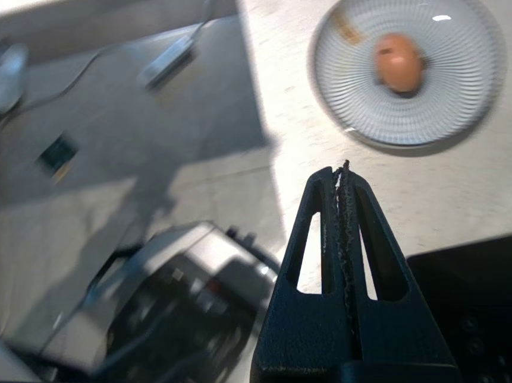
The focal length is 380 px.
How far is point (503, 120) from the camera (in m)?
0.365
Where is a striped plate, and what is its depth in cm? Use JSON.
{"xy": [452, 105], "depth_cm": 36.0}
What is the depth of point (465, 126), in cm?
35.8
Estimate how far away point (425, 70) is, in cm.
37.7
